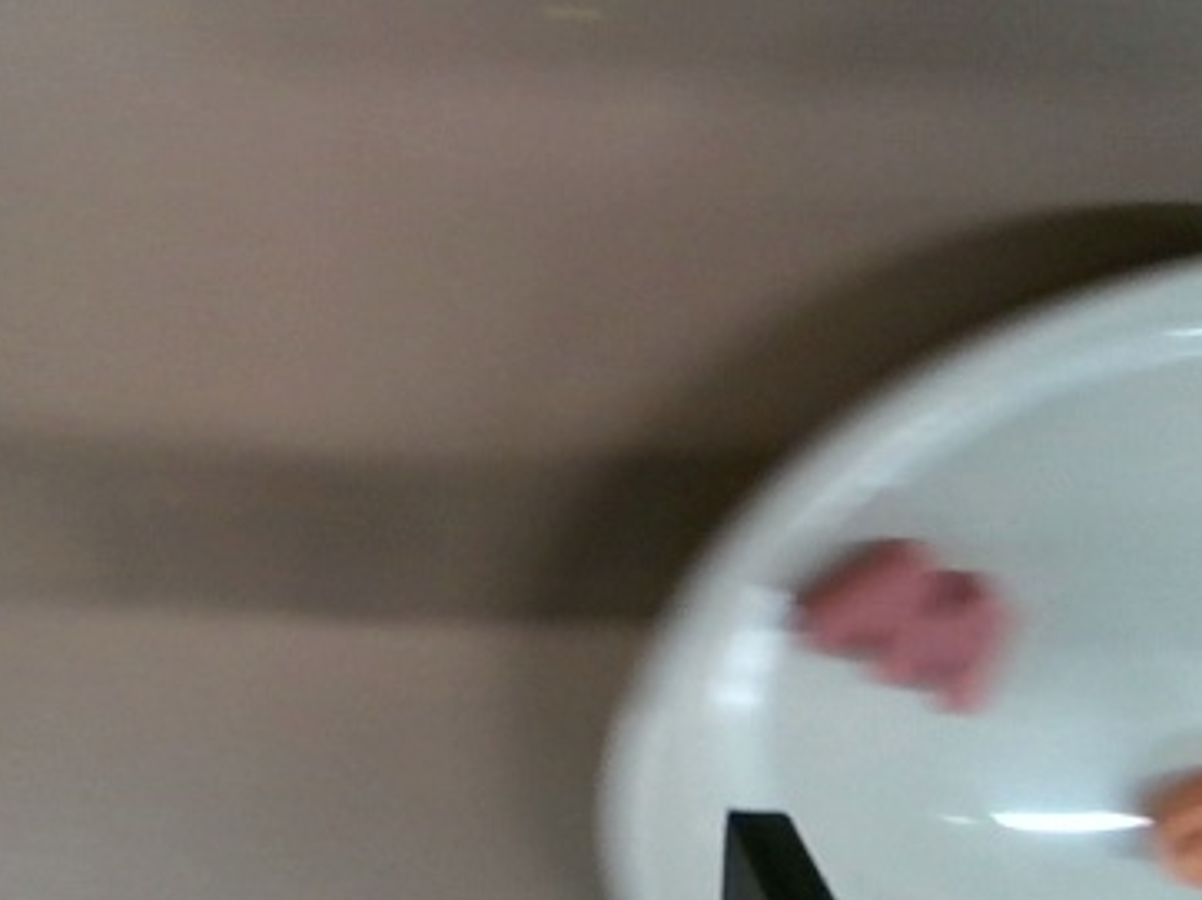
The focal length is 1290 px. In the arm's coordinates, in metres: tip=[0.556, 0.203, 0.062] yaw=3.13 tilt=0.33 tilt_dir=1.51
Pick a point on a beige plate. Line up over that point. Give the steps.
Beige plate: pixel (898, 815)
Going straight down, the gripper lands at: (379, 542)
Offset right in the image ≈ 0.098 m
Offset up in the image ≈ -0.059 m
Image right, in the arm's axes = (cos(yaw), sin(yaw)) = (cos(3.13), sin(3.13)) = (-1.000, 0.012)
Image up, in the arm's axes = (-sin(yaw), cos(yaw)) = (-0.012, -1.000)
Move = offset right × image right + offset up × image up = 0.098 × (-1.000, 0.012) + (-0.059) × (-0.012, -1.000) = (-0.097, 0.060) m
Target = tip + move = (0.556, 0.203) + (-0.097, 0.060) = (0.459, 0.263) m
Length of the move = √((-0.097)² + 0.060²) = 0.114 m
Lined up to begin with (within 0.02 m)? 0.114 ≥ 0.02, so no
